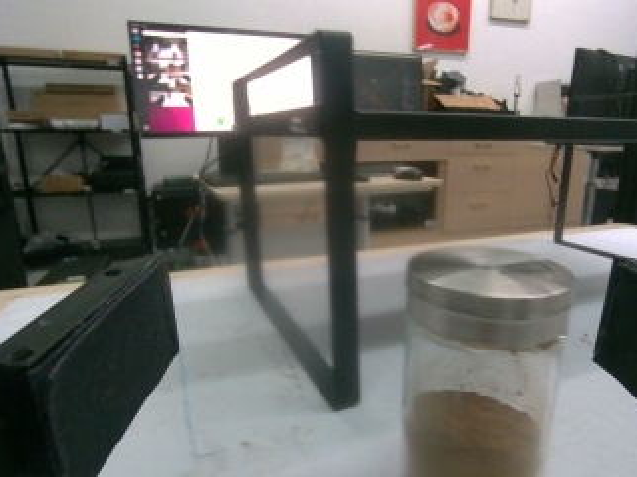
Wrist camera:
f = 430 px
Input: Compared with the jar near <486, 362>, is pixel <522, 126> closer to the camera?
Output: No.
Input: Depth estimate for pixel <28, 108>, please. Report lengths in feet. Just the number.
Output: 9
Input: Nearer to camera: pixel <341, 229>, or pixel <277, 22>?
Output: pixel <341, 229>
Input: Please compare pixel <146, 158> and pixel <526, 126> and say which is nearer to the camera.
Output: pixel <526, 126>
